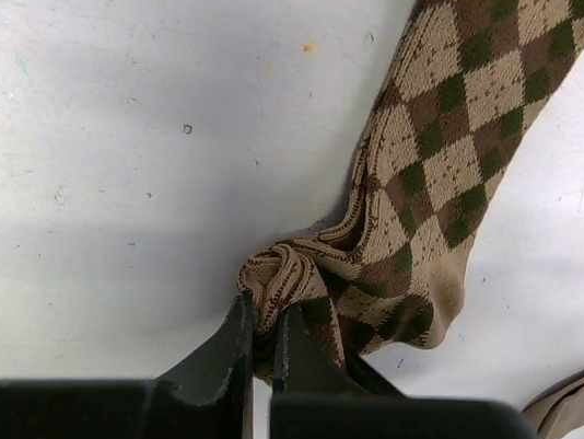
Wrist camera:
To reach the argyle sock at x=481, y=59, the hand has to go right.
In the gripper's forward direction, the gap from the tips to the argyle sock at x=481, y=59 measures 6 cm.
